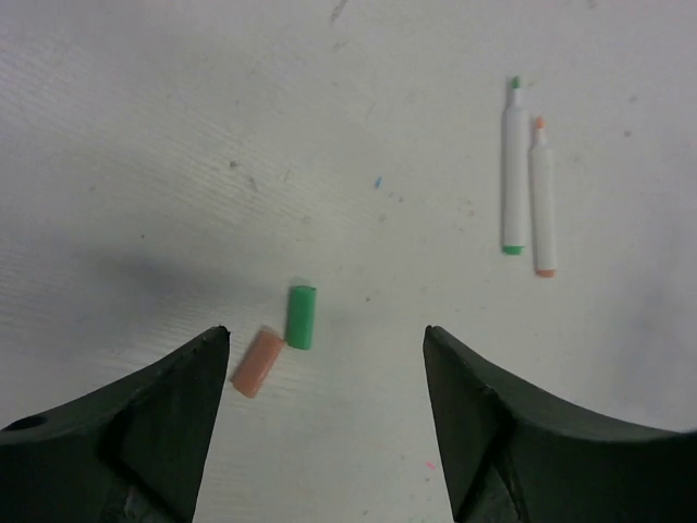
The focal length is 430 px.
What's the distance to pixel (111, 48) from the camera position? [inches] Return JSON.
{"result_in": 6.2}
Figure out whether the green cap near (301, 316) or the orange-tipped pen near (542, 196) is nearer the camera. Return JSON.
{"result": "green cap"}
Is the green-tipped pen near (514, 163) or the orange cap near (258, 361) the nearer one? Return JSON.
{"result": "orange cap"}
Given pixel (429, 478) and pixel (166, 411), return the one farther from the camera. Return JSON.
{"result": "pixel (429, 478)"}
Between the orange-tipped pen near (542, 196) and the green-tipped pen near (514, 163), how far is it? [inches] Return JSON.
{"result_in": 1.4}
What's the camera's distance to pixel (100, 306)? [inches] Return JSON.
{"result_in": 6.7}
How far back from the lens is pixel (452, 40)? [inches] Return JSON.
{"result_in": 9.3}
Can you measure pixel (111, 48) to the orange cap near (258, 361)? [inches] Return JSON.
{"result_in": 5.6}
